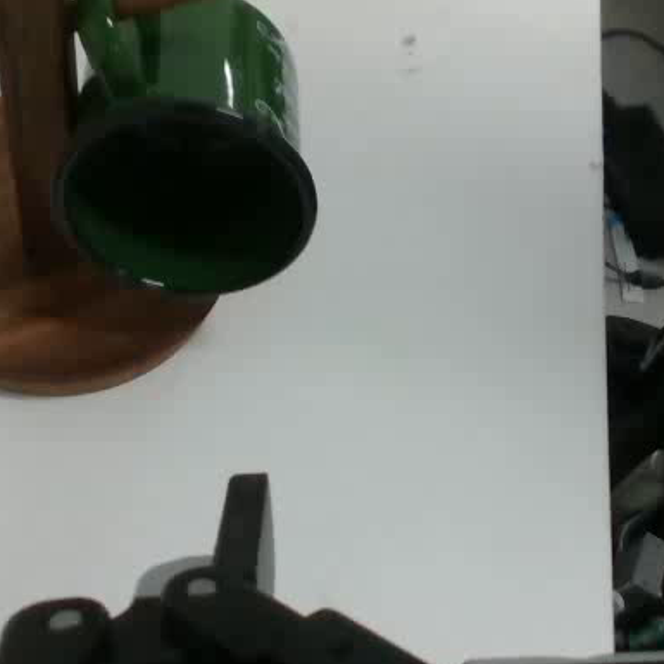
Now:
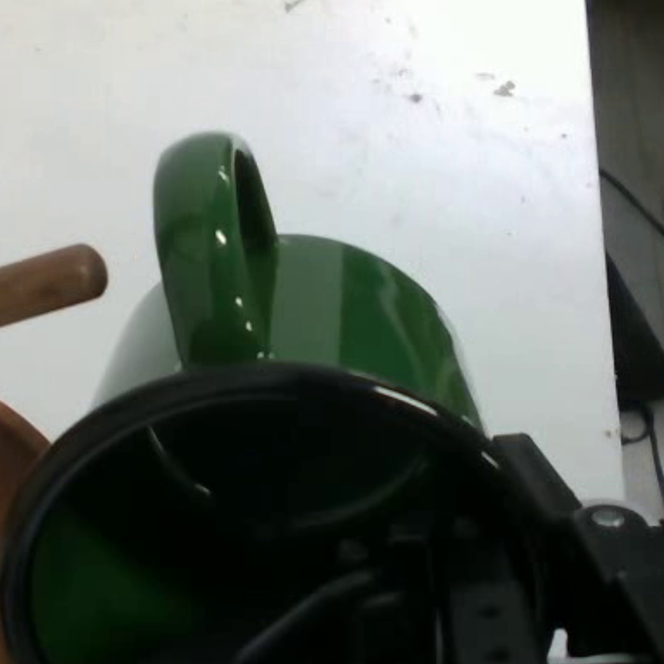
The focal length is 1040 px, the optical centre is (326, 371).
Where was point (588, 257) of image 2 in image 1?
[587, 45]
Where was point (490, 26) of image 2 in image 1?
out of view
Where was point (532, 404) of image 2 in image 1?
[535, 145]
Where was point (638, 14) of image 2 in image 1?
out of view
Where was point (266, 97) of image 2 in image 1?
out of view
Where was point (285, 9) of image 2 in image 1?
out of view
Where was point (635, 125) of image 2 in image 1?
out of view
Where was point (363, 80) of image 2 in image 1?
out of view
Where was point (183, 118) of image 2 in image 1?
out of view
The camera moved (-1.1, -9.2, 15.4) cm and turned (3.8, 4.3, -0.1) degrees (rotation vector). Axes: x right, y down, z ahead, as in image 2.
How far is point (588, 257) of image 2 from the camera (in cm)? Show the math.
Same point in image 1: (587, 45)
Lens distortion: small
Without the rotation = (587, 45) rotated by (-3.8, -4.3, 0.1) degrees = (502, 124)
Disparity in y = 124 - 257 = -133 px
Pixels from centre = 124 - 371 = -247 px
Depth = (focal length × move down - pixels from centre × move ahead) / disparity = (1040 × (-9.2) - (-247) × 15.4) / (-133) = (-9568 - (-3803.8)) / (-133) = -5764.2 / (-133) = 43.3 cm
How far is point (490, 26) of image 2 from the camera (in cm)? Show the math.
Same point in image 1: out of view, so can't triangulate
Depth by eye ≈ 49.7 cm
